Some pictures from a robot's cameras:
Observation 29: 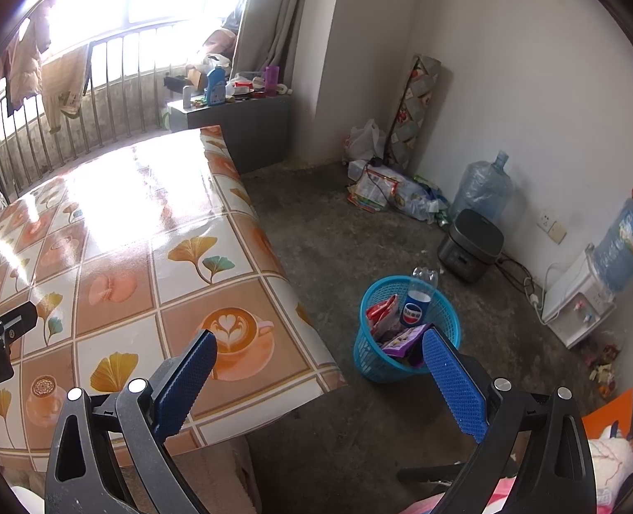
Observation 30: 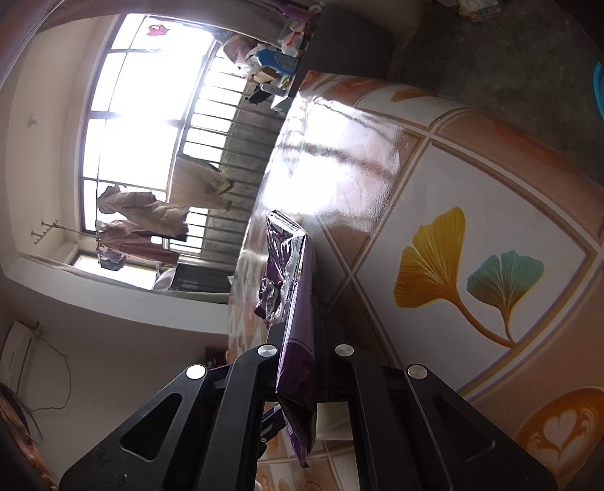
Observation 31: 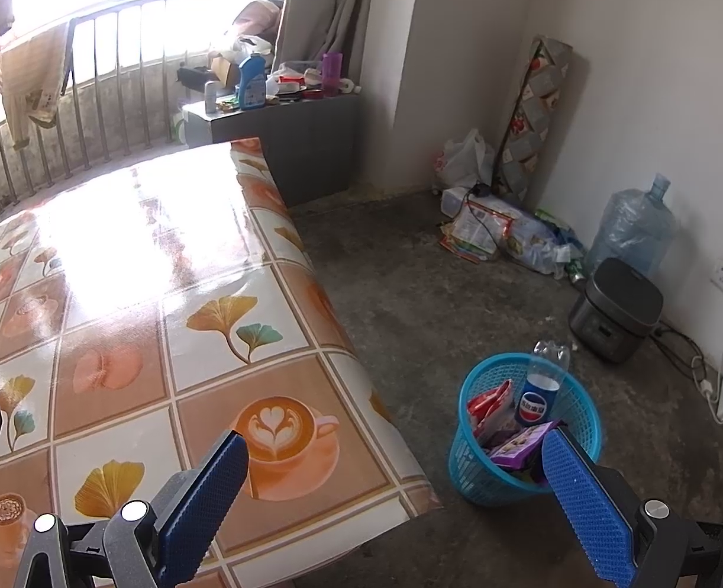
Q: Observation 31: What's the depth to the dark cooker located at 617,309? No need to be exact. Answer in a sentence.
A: Looking through the camera, the dark cooker located at 617,309 is about 0.75 meters away.
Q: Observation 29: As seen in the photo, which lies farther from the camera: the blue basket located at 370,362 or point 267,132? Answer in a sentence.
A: Of the blue basket located at 370,362 and point 267,132, the more remote from the camera is point 267,132.
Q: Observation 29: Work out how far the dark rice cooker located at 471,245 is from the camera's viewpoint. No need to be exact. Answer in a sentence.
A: Along the camera's viewing axis, the dark rice cooker located at 471,245 is 0.80 meters out.
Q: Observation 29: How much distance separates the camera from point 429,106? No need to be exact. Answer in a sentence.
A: Point 429,106 lies at roughly 1.19 meters from the camera.
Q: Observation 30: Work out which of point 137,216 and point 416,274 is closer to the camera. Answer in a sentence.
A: Comparing point 137,216 with point 416,274, the nearer to the camera is point 416,274.
